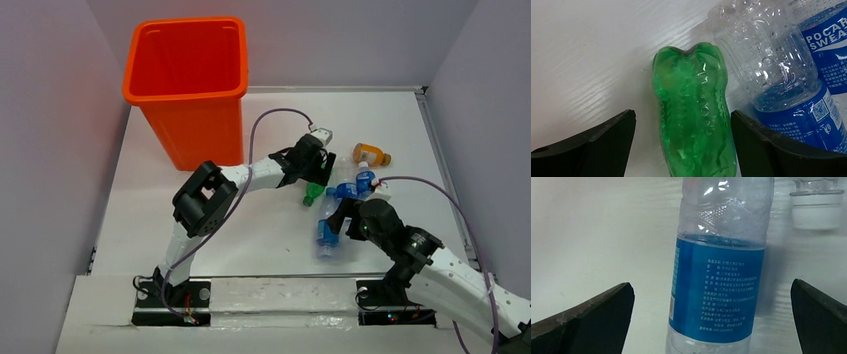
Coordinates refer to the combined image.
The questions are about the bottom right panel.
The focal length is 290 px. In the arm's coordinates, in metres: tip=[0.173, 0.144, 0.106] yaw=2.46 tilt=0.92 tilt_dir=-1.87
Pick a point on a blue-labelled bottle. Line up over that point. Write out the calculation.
Blue-labelled bottle: at (720, 263)
Where the gripper would land: (739, 278)
Offset right in the picture: about -0.010 m
Offset up in the picture: about 0.010 m
Picture right, in the arm's axes = (cos(yaw), sin(yaw)) = (cos(2.46), sin(2.46)) = (-0.777, 0.630)
Picture up, in the arm's axes = (-sin(yaw), cos(yaw)) = (-0.630, -0.777)
Move = offset right * picture right + offset up * picture up = -0.010 * (-0.777, 0.630) + 0.010 * (-0.630, -0.777) = (0.001, -0.014) m
New position = tip + move = (0.173, 0.144) + (0.001, -0.014) = (0.174, 0.130) m
Distance to move = sqrt(0.001^2 + (-0.014)^2) = 0.014 m
Lined up to begin with (within 0.02 m)? 0.014 < 0.02, so yes
